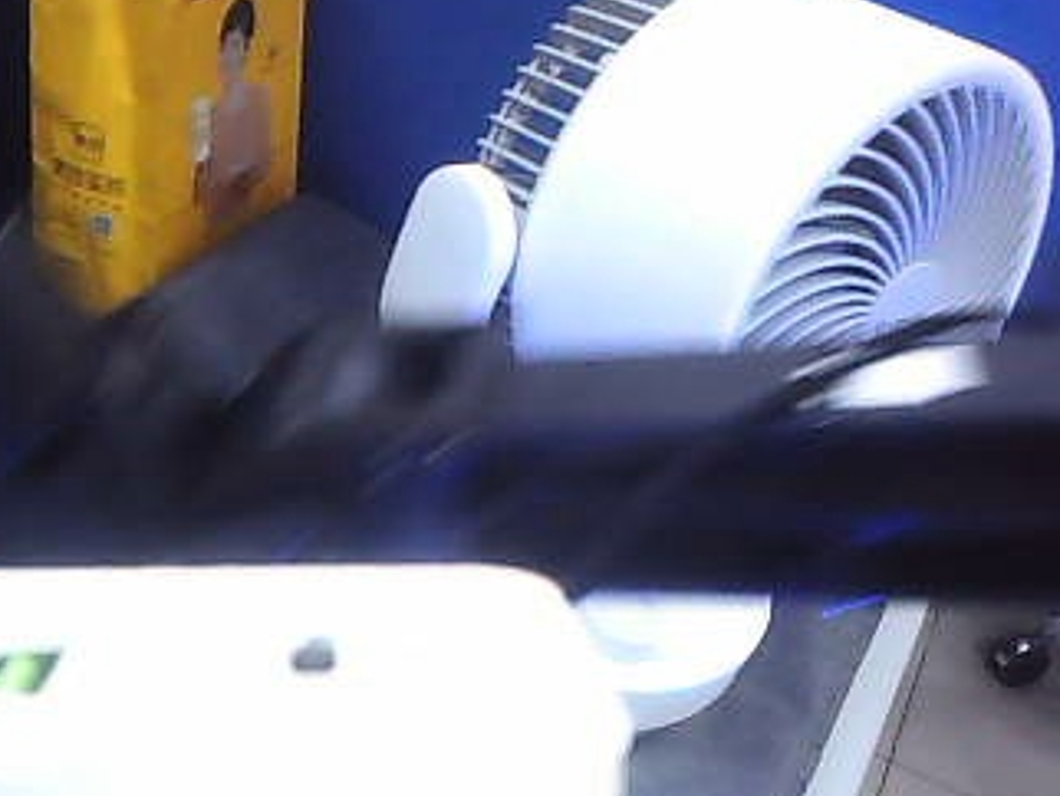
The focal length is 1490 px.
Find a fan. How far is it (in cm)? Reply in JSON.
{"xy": [735, 156], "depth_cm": 49.5}
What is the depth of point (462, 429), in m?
0.327
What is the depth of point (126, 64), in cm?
77.1
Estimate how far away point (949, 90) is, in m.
0.510
